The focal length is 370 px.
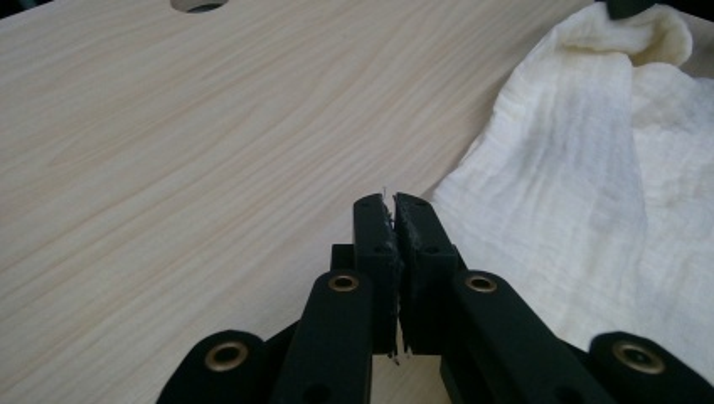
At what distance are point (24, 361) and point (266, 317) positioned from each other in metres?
0.095

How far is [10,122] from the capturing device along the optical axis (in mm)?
219

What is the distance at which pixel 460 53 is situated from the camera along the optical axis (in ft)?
0.854

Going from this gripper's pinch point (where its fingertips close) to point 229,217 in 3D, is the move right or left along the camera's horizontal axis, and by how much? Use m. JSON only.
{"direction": "left", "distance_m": 0.073}

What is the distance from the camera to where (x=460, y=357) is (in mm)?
72

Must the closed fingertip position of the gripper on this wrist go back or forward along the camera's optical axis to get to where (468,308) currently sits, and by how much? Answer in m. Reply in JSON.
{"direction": "back", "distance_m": 0.047}

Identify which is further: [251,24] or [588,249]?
[251,24]

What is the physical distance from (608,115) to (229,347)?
9.71 inches

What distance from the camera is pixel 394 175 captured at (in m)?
0.196

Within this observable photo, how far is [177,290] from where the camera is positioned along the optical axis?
16.0 centimetres

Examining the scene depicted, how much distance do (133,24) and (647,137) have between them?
36.3 cm

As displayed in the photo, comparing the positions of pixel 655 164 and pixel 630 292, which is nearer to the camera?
pixel 630 292

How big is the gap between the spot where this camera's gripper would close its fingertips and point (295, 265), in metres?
0.069

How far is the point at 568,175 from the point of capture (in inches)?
7.67

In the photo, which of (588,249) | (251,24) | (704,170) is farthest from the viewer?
(251,24)

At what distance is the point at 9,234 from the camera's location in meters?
0.176

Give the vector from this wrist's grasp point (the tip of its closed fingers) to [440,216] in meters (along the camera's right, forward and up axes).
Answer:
(0.032, 0.068, 0.000)

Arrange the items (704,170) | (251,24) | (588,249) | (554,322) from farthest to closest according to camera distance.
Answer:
(251,24)
(704,170)
(588,249)
(554,322)

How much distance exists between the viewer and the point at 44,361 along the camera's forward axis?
0.474ft

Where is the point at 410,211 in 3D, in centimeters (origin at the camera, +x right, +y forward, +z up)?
(1.5, 10.3, -0.3)

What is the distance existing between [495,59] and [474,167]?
10.4cm

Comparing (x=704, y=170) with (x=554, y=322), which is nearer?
(x=554, y=322)

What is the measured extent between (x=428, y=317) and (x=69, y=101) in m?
0.263

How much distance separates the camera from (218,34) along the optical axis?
272mm

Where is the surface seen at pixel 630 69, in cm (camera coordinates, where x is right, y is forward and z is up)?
(18.3, 24.3, 8.9)

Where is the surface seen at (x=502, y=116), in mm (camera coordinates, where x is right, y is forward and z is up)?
(87, 217, 51)

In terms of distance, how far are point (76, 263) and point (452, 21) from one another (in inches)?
11.41
